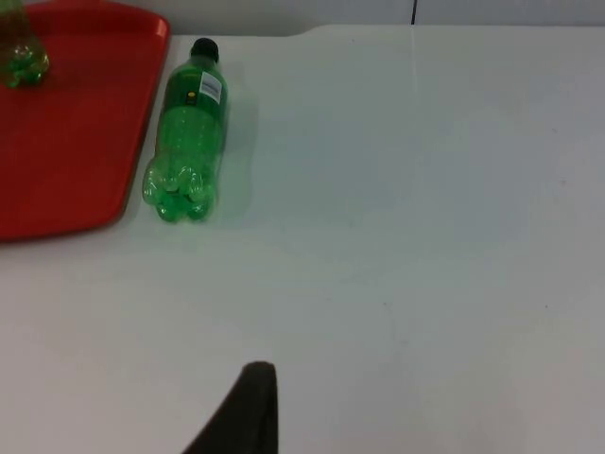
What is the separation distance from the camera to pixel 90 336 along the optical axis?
44.2 cm

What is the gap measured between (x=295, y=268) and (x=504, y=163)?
0.231m

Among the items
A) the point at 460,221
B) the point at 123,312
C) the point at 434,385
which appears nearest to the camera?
the point at 434,385

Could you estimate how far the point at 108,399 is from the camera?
408 millimetres

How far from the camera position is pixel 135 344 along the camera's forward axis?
0.435m

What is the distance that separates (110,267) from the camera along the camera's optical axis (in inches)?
19.08

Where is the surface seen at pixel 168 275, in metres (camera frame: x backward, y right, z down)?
(-0.477, -0.110, 0.027)

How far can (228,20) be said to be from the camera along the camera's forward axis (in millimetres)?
721

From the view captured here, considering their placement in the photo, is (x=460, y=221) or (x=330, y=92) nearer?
(x=460, y=221)

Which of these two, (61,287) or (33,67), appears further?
(33,67)

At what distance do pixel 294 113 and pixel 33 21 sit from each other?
363 mm

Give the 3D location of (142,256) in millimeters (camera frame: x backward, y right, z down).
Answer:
(-490, -135, 11)

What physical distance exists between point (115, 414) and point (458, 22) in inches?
23.13

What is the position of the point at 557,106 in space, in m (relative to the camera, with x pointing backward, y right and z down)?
(-0.599, 0.263, -0.141)

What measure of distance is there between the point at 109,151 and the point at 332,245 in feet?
0.821

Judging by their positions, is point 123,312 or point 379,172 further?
point 379,172

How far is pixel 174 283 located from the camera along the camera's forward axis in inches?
18.53

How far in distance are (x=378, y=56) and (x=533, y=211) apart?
0.901ft

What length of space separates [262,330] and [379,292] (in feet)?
0.321

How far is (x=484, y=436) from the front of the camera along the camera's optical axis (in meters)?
0.382

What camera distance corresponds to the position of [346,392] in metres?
0.404

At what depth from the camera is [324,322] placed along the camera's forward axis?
1.450 ft

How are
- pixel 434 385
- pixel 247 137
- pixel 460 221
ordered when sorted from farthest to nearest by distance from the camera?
1. pixel 247 137
2. pixel 460 221
3. pixel 434 385
